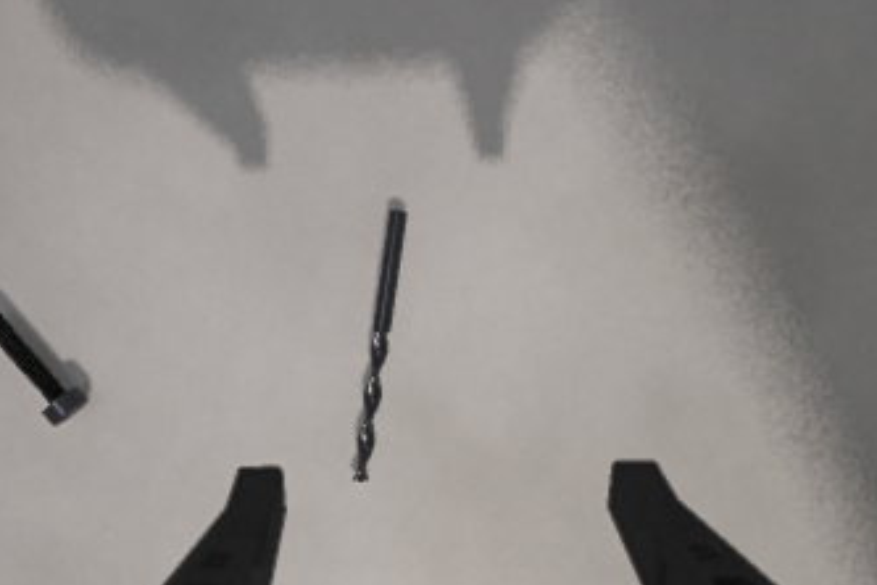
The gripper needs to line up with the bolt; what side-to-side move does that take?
10.5 cm left
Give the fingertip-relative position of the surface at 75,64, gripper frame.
9.6 cm left; 6.0 cm up; 10.9 cm forward
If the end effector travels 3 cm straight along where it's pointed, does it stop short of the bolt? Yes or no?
yes
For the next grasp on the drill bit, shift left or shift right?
left
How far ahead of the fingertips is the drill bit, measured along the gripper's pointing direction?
around 8.1 cm
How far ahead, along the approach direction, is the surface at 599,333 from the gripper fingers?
around 8.7 cm
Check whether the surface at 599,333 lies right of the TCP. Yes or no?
yes
